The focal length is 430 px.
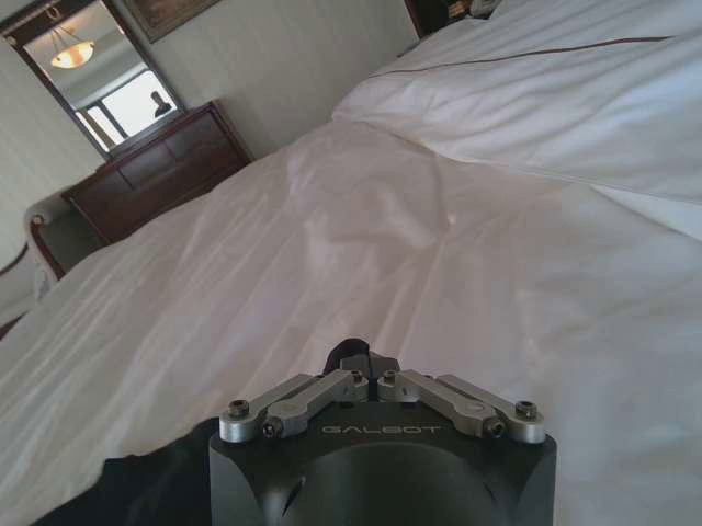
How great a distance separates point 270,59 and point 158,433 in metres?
3.168

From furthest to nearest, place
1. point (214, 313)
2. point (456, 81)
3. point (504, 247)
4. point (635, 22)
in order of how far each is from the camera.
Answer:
point (456, 81) → point (214, 313) → point (635, 22) → point (504, 247)

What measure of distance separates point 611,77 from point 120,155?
116.15 inches

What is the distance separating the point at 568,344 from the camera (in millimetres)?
266

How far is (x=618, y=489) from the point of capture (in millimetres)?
199

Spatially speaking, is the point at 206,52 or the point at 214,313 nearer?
the point at 214,313

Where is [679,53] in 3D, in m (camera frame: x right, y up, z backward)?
(0.257, 0.165, -0.330)

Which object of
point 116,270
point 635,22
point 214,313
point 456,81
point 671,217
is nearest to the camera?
point 671,217

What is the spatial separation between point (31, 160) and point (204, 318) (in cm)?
330.2

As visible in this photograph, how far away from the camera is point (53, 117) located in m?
2.954

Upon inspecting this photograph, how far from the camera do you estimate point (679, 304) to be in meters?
0.256

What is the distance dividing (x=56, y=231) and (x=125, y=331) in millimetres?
2498

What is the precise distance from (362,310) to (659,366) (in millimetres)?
236

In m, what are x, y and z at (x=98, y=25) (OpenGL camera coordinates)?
(-1.616, 1.577, -2.778)

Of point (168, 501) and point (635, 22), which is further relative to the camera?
point (635, 22)

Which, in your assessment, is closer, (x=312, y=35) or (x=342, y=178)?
(x=342, y=178)

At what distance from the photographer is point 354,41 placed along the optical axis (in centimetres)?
314.5

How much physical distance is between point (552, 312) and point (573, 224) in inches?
4.31

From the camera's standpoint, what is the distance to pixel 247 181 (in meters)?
1.213

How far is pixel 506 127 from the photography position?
500 mm

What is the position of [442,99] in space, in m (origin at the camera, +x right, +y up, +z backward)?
(0.157, 0.274, -0.698)

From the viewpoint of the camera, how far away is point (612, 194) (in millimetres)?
359

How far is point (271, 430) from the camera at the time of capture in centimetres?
12.1
